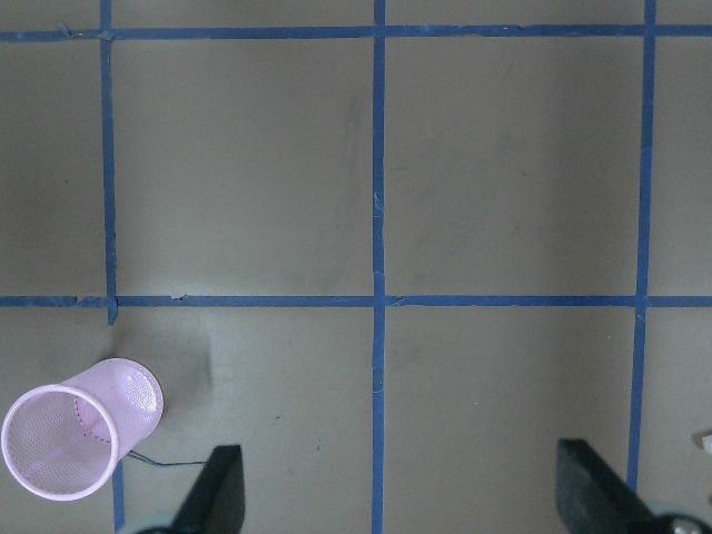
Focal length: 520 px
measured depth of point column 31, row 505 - 0.50 m
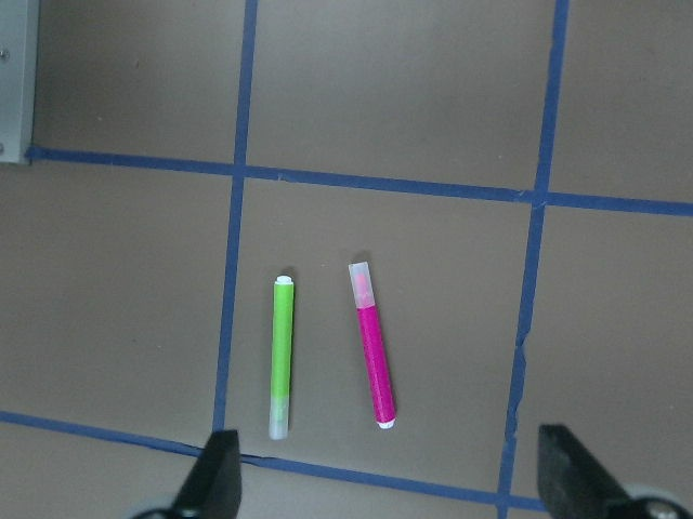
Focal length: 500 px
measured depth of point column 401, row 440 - 0.41 m
